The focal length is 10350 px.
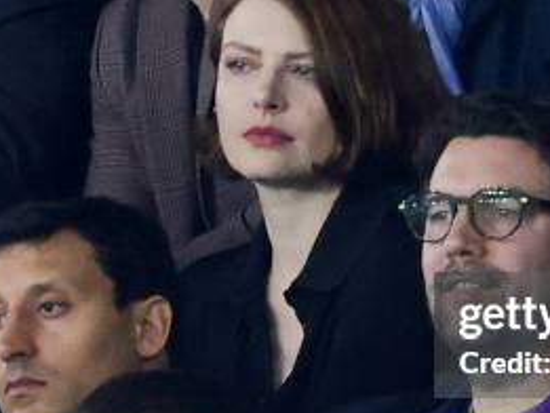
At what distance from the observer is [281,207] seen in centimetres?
1811

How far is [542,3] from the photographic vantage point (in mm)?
18466

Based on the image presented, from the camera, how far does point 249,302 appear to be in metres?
18.2

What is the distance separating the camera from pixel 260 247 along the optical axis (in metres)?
18.2

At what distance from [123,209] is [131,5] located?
117 cm

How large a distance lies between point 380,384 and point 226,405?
0.54 metres

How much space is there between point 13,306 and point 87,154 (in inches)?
63.2

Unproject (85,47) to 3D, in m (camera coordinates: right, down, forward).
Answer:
(-0.36, -0.31, 19.88)

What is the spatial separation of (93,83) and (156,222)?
104 cm

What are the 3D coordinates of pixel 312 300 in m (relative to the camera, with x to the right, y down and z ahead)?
(0.07, 0.16, 17.84)

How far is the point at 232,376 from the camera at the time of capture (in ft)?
59.4

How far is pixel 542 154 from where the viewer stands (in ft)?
56.7

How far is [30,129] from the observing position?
19752 mm

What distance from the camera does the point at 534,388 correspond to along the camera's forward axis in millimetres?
16921

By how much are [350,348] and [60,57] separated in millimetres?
2126

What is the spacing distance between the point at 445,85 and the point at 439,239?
1.22 meters

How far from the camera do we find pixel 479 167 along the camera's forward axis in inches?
681

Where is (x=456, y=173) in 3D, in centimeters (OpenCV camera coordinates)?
(30, -5, 1733)
